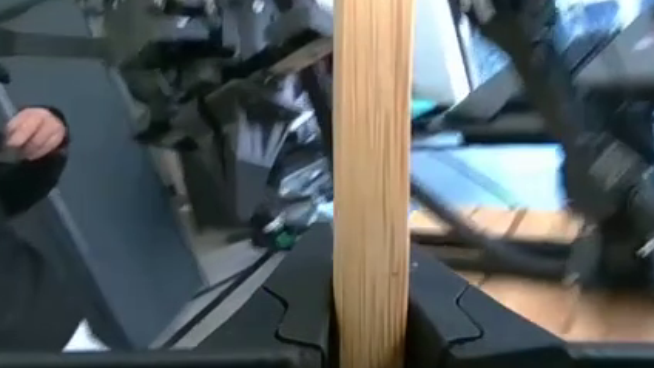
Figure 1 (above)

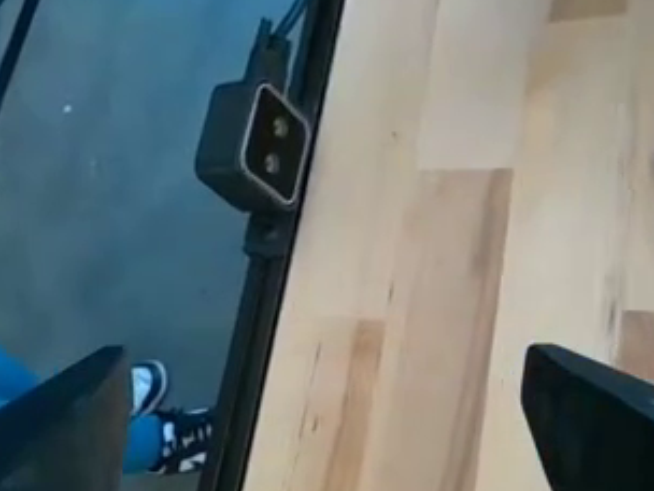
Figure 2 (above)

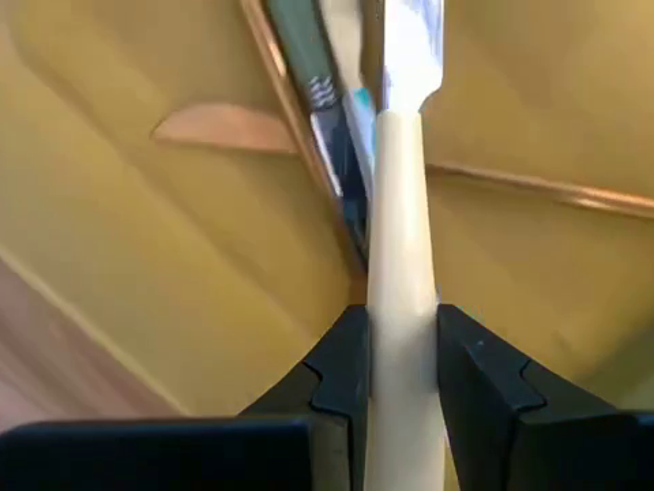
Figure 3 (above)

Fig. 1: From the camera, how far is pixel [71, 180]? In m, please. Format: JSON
{"estimate_m": 2.14}
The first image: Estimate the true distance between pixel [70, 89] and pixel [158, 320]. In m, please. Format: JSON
{"estimate_m": 1.18}
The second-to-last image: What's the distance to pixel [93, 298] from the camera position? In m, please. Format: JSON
{"estimate_m": 1.53}
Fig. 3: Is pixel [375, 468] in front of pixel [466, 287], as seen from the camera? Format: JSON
{"estimate": true}
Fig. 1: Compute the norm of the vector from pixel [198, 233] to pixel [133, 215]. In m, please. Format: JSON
{"estimate_m": 1.07}
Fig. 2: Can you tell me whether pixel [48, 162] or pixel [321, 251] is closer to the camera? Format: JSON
{"estimate": "pixel [321, 251]"}
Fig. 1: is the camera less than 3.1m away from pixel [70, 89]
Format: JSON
{"estimate": true}
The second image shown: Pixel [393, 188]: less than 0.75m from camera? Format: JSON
{"estimate": true}
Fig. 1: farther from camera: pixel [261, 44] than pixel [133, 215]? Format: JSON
{"estimate": false}
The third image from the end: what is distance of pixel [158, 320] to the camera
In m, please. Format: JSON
{"estimate_m": 2.46}
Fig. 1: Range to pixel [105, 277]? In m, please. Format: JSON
{"estimate_m": 2.22}
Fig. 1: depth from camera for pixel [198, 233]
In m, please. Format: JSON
{"estimate_m": 3.48}
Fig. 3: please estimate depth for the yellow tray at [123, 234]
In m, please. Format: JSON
{"estimate_m": 0.16}
